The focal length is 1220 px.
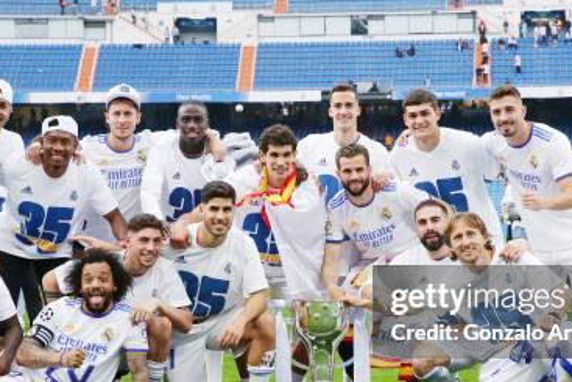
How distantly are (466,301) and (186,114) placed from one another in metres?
2.50

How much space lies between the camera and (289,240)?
321 inches

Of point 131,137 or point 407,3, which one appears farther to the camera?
point 407,3

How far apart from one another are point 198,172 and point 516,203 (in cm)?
237

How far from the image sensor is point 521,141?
868cm

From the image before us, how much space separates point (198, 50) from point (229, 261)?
122 ft

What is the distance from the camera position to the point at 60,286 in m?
7.58

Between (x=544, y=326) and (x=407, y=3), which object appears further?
(x=407, y=3)

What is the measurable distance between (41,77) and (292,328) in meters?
36.4

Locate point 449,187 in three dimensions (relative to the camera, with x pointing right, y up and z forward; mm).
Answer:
(1194, 23, 8867)

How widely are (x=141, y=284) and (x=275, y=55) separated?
37.0 m

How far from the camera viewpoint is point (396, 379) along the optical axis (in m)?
10.0

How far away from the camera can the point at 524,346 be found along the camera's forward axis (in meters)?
7.46

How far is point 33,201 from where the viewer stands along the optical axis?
8.32m

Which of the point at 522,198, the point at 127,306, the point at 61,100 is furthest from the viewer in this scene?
the point at 61,100

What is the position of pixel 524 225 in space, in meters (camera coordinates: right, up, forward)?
(1.78, -0.26, 9.04)

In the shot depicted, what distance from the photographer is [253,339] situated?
25.9 ft

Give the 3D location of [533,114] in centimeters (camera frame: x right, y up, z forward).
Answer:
(886, 273, 4350)

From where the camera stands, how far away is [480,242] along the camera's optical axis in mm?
7410

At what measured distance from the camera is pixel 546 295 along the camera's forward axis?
7.50 meters

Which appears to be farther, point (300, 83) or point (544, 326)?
point (300, 83)

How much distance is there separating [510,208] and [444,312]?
30.6ft

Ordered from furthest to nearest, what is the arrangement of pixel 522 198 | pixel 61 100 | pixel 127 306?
pixel 61 100, pixel 522 198, pixel 127 306
